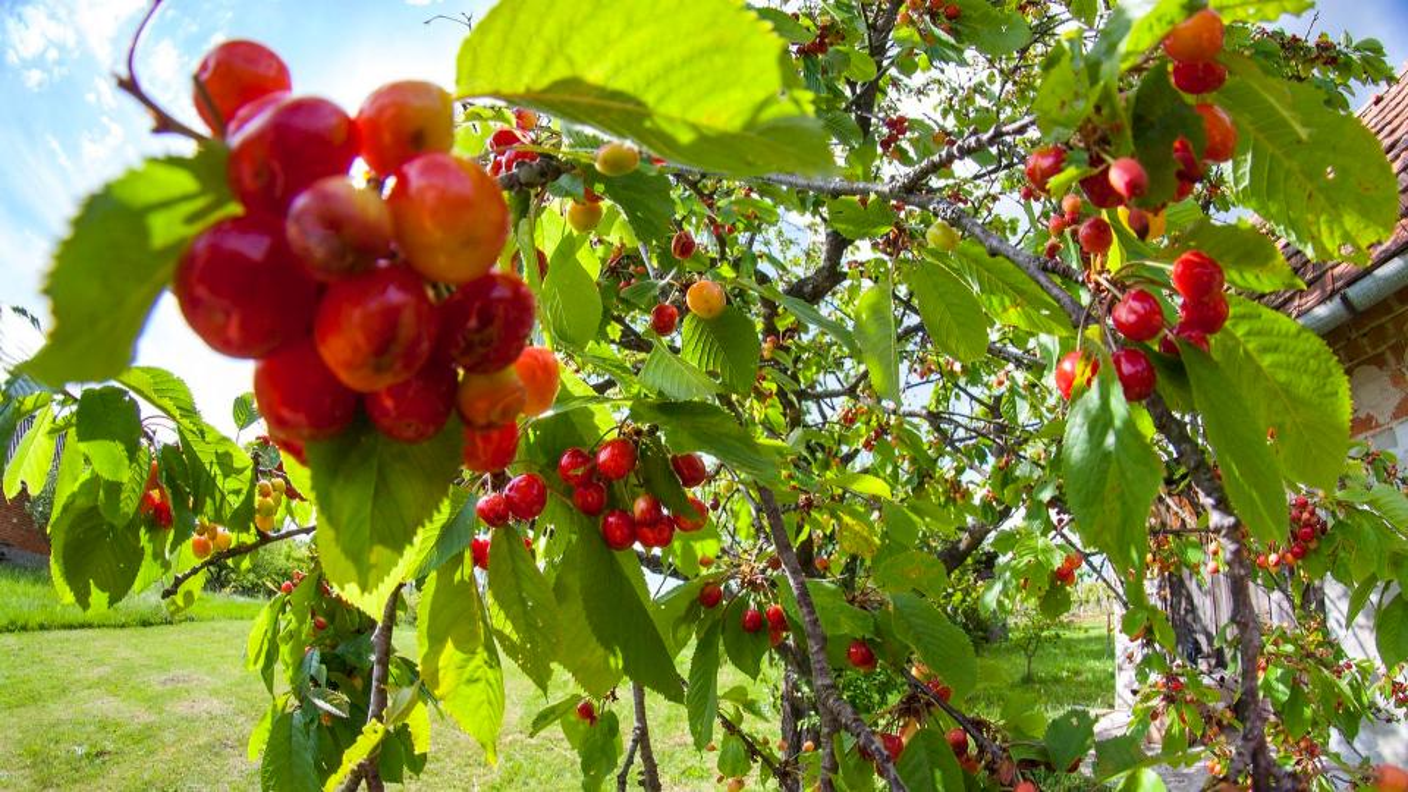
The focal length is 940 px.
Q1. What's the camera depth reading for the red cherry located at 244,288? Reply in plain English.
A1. Maybe 6.0 inches.

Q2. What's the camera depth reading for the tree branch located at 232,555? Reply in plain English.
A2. Maybe 27.4 inches.

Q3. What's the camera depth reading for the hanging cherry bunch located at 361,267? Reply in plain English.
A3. Maybe 6.2 inches.

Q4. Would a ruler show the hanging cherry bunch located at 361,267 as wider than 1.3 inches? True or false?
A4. True.

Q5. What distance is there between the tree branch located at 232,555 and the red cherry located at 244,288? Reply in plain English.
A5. My estimate is 24.5 inches.

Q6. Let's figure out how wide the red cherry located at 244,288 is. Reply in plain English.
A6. 0.8 inches, roughly.

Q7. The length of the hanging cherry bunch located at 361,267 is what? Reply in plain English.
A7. I'd say 3.5 inches.

